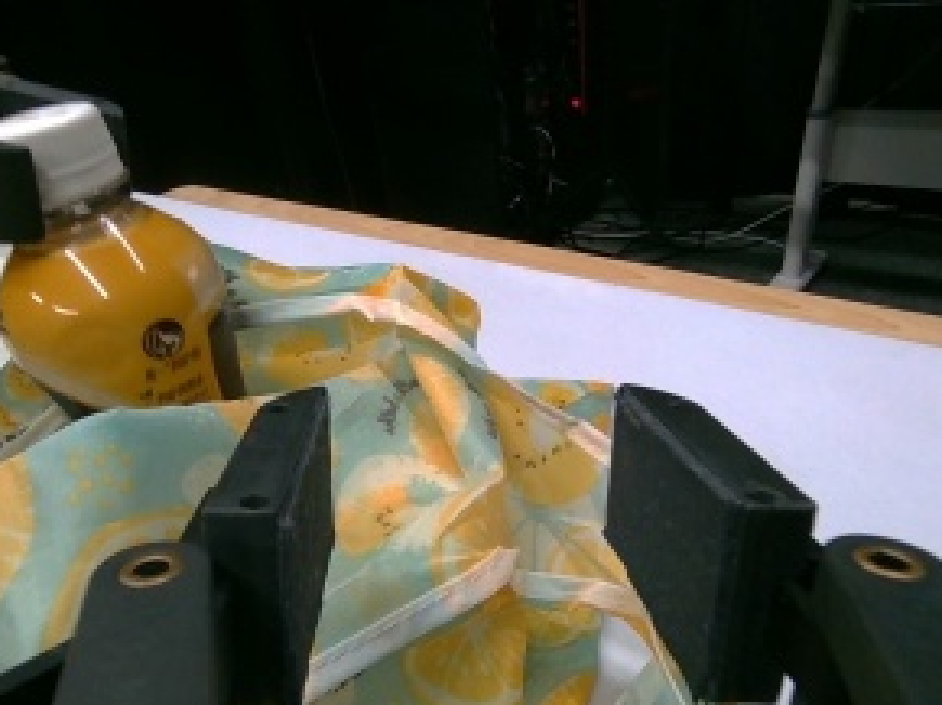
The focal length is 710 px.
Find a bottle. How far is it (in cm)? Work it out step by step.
Position in the image: (112, 326)
Edge pixels: (6, 272), (201, 241)
Size in pixels = √((201 − 6)² + (272 − 241)²) = 197 px
True size ≈ 4.9 cm
Distance from the camera = focal length × true size / size in pixels = 710 × 4.9 / 197 = 17.7 cm
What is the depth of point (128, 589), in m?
0.064
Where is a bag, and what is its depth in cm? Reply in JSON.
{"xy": [492, 674], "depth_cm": 19.0}
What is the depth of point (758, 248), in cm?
178.7
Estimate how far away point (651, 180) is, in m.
1.723
